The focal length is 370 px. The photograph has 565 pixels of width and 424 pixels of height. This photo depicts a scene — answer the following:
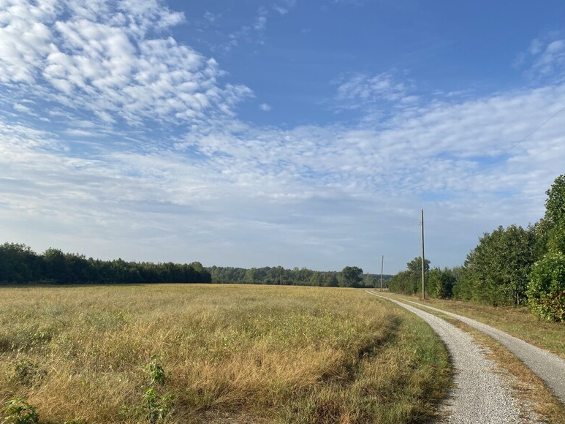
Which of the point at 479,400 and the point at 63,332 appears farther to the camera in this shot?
the point at 63,332

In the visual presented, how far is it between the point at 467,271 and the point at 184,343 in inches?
1694

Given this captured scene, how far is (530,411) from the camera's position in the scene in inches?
238

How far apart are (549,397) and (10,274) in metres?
84.7

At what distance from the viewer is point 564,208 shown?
72.2 feet

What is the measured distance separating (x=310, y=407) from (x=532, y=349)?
30.4 feet

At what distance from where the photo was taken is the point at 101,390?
17.6 feet

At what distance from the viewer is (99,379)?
5969 mm

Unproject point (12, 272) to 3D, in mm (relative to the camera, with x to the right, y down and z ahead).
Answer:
(-50819, 11390, 70214)

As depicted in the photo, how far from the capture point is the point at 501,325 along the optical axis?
58.2 ft

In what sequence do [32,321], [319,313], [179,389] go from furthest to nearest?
[319,313] → [32,321] → [179,389]

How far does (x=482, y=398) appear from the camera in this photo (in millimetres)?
6617

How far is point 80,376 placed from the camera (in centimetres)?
587

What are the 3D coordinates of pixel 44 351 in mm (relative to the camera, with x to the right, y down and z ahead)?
(-5462, 3212, 8539)

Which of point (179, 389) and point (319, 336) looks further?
point (319, 336)

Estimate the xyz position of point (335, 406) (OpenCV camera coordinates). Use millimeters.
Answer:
(826, 3058, 5828)

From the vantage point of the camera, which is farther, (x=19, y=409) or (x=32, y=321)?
(x=32, y=321)

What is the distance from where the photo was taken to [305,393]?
6.29 meters

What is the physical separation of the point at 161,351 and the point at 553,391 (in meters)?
7.84

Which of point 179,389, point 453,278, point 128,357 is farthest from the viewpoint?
point 453,278

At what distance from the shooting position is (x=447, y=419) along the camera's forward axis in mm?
5718

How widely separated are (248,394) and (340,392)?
1.58 metres

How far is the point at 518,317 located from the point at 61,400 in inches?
970
